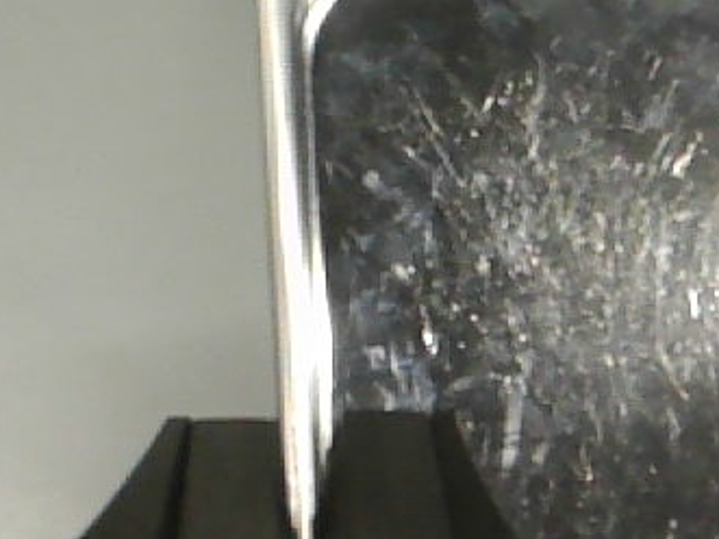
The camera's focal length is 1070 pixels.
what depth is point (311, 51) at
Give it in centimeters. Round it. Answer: Estimated at 22 cm.
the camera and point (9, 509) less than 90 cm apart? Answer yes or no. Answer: No.
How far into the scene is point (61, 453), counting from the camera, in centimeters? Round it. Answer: Somewhere near 134 cm.
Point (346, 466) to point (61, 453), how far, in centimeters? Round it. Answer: Roughly 129 cm.
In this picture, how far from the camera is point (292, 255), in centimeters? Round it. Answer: Roughly 17 cm.
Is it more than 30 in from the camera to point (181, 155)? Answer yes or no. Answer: Yes.
